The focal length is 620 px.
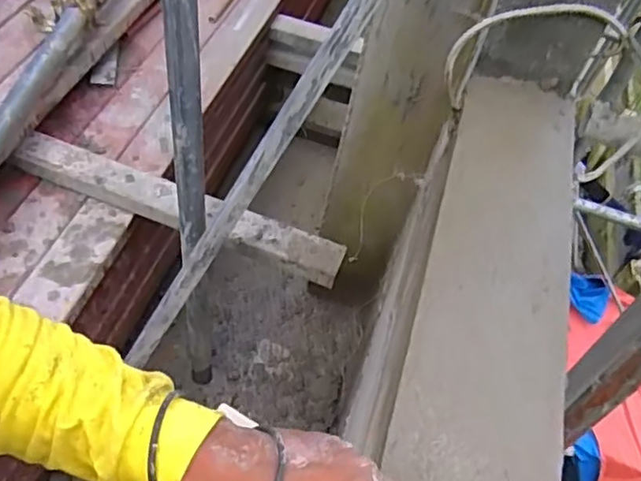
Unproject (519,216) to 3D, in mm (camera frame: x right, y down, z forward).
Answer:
(219, -26, 679)

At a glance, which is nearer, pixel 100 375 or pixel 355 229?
pixel 100 375

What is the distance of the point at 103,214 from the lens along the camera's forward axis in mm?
1231

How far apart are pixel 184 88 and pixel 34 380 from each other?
594mm

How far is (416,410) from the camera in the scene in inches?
20.59

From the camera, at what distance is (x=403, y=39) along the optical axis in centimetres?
105.2

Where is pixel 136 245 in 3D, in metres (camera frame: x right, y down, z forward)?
(-0.390, 0.011, 1.316)

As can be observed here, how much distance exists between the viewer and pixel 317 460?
1.264 feet

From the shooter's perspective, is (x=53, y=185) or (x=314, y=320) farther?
(x=314, y=320)

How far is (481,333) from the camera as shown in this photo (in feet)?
1.880

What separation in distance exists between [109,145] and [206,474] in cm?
113.0

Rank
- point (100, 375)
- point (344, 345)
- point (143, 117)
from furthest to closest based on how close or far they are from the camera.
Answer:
1. point (344, 345)
2. point (143, 117)
3. point (100, 375)

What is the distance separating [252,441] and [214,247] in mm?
670

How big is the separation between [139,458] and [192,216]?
760 mm

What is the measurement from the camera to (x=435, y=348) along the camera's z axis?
1.834 ft

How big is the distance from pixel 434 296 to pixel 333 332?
1.096 metres

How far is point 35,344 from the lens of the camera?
1.260 ft

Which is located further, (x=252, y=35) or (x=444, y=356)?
(x=252, y=35)

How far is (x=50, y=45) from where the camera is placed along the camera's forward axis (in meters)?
1.291

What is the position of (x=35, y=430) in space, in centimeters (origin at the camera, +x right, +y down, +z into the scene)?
(-16.8, 11.2, 36.8)

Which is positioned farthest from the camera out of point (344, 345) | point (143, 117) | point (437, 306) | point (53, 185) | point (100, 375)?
point (344, 345)

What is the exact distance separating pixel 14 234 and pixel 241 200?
0.503 m

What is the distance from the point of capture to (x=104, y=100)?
4.794 ft
